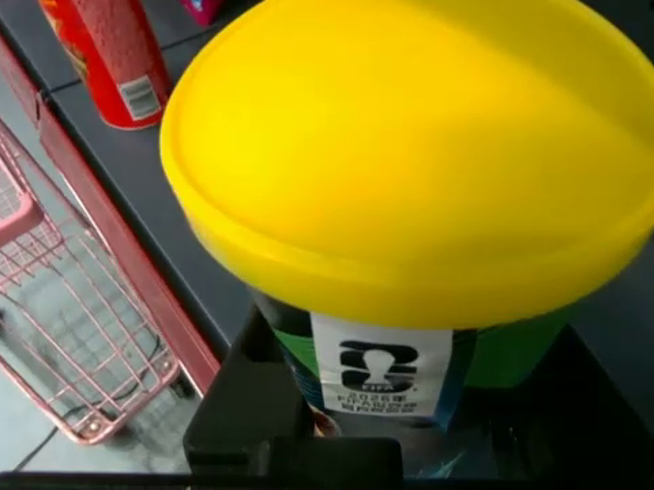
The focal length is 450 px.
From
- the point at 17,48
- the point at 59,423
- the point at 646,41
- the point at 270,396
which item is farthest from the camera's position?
the point at 59,423

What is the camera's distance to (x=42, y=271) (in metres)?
1.327

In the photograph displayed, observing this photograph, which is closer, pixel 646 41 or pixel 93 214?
pixel 646 41

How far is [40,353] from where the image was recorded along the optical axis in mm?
1207

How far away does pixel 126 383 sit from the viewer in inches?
45.51

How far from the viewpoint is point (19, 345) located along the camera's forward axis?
4.016ft

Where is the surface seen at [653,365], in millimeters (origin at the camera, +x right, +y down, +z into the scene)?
(202, 74, 262)

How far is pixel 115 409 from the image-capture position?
1124mm

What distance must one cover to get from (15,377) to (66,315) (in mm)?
210

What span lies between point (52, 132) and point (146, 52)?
0.134 m

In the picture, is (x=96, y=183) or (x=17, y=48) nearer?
(x=96, y=183)

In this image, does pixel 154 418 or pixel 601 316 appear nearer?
pixel 601 316

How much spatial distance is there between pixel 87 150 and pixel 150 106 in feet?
0.207

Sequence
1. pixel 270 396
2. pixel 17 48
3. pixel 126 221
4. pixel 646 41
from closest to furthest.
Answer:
1. pixel 270 396
2. pixel 646 41
3. pixel 126 221
4. pixel 17 48

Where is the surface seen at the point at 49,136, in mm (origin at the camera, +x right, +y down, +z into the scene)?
(-250, -99, 426)

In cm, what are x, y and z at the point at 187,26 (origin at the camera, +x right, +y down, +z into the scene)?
(-14.8, -23.5, 49.2)

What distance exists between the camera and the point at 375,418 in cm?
7.6

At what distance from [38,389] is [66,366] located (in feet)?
0.242

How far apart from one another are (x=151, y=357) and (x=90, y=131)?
3.070ft

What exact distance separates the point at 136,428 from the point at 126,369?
15.0cm

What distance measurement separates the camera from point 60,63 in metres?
0.452

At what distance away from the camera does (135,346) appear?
121.6cm

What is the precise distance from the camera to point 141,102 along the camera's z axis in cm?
37.2
